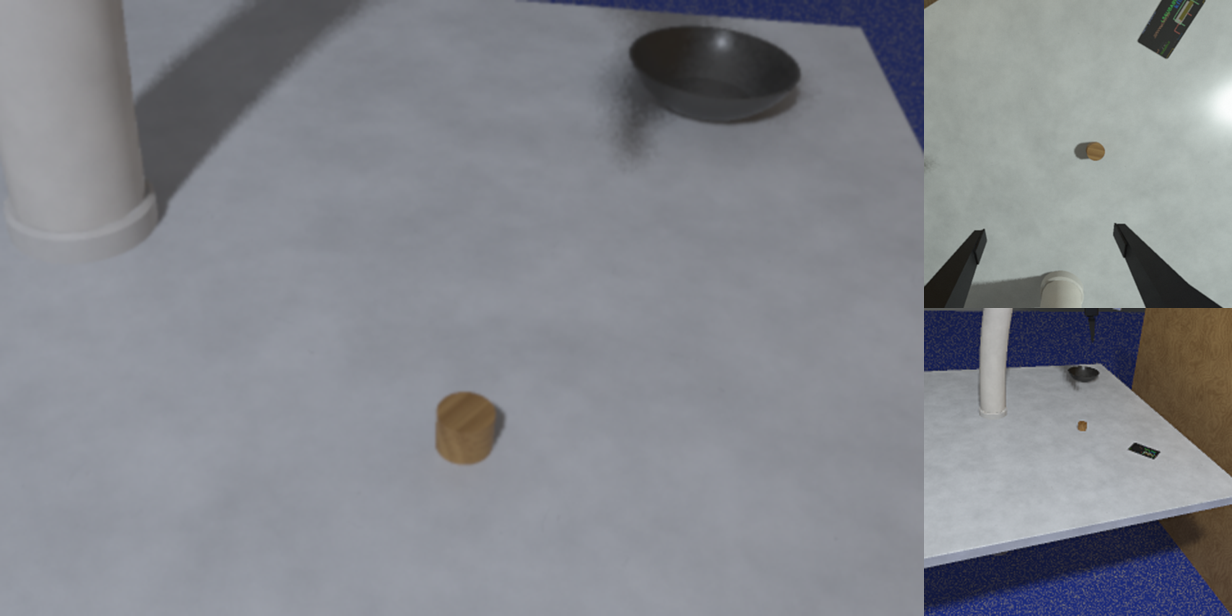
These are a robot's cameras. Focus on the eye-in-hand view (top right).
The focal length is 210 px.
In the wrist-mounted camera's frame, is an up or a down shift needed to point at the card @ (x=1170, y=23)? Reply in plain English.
Move up in the image.
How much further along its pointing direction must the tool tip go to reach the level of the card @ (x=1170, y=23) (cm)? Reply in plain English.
Close to 27.8 cm.
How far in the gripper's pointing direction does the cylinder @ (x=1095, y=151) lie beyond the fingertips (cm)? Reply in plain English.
The cylinder @ (x=1095, y=151): 24.3 cm.
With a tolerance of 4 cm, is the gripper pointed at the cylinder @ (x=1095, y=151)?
No
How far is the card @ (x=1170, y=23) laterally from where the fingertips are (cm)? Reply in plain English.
Probably 18.3 cm to the right.
